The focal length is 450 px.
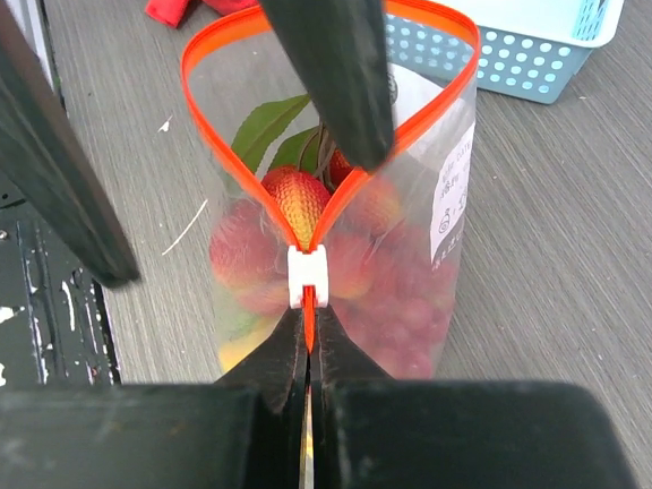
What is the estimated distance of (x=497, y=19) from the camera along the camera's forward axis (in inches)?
18.64

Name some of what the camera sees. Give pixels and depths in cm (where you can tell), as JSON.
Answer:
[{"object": "white slider", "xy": [309, 277], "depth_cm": 11.6}, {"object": "thin red-orange zipper strip", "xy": [345, 202]}]

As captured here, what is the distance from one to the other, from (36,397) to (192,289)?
0.38m

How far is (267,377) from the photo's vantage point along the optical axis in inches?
3.28

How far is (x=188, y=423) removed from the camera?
1.28 inches

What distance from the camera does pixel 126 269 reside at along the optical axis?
0.253 ft

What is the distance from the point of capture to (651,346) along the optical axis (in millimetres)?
347

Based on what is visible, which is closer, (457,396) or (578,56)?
(457,396)

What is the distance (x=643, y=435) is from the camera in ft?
1.07

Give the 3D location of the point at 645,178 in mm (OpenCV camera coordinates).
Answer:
(284, -59, 398)

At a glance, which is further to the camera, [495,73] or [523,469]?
[495,73]

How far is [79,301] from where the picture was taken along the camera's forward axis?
0.40 metres

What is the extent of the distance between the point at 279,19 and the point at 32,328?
0.42 m

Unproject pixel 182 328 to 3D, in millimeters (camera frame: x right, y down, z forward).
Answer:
(-126, 74, 385)

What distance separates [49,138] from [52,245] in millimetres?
426

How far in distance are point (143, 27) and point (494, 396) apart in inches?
23.58

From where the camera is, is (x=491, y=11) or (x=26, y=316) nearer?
(x=26, y=316)

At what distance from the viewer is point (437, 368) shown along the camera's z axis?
35.4 centimetres
